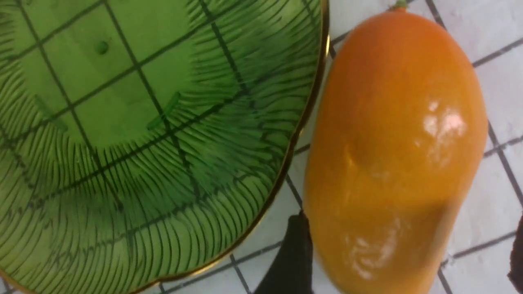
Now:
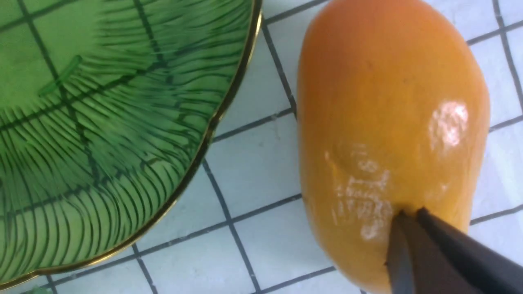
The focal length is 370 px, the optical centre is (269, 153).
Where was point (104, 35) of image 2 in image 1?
[197, 73]
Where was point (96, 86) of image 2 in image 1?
[193, 117]
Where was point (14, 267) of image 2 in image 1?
[138, 277]
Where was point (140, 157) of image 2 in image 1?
[233, 175]
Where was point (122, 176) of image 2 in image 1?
[219, 192]
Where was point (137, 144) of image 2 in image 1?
[229, 164]
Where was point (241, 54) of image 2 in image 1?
[314, 74]
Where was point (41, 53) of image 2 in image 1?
[148, 94]
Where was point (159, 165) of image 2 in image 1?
[249, 180]
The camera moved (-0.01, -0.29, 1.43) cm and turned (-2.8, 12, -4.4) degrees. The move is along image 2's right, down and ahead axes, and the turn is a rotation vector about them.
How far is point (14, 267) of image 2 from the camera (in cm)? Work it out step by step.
Match in image 1: (138, 277)
Lens distortion: small
With the camera's turn undone = (138, 277) rotated by (2.8, -12, 4.4) degrees = (36, 255)
Disparity in x = 36 - 14 = 22 px
Pixels from centre = 36 - 269 = -233 px
Depth = (focal length * move right - pixels from centre * move ahead) / disparity = (370 * (-0.01) - (-233) * 1.43) / 22 = (-3.7 - (-333.19)) / 22 = 329.49 / 22 = 15.0 cm
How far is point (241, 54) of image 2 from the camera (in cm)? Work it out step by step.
Match in image 1: (314, 74)
Lens distortion: small
With the camera's turn undone = (314, 74) rotated by (2.8, -12, 4.4) degrees = (243, 56)
Disparity in x = 243 - 241 = 2 px, too small to triangulate
Estimated depth ~ 12.8 cm
